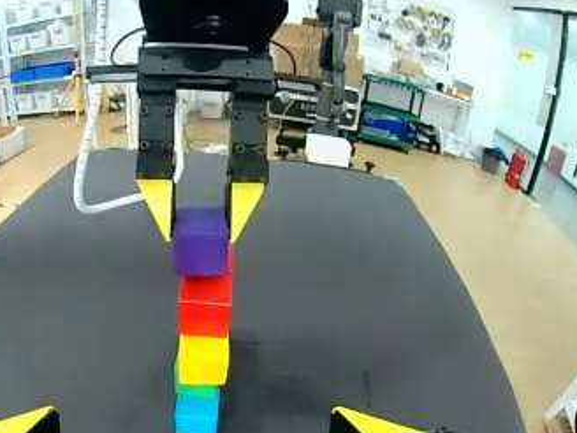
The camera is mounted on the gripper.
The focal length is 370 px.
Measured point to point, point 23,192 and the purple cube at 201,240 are 2.5 meters apart.
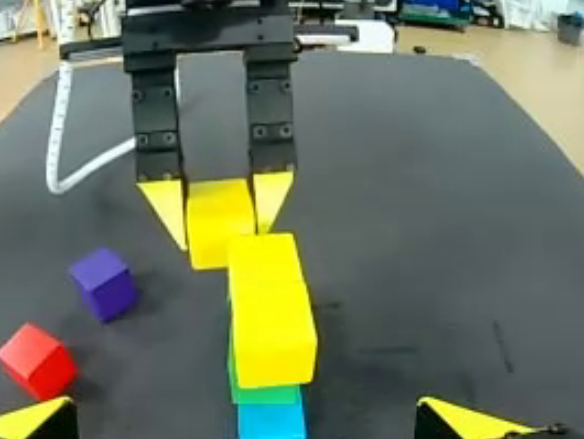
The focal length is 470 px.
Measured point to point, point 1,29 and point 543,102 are 4.4 meters apart.
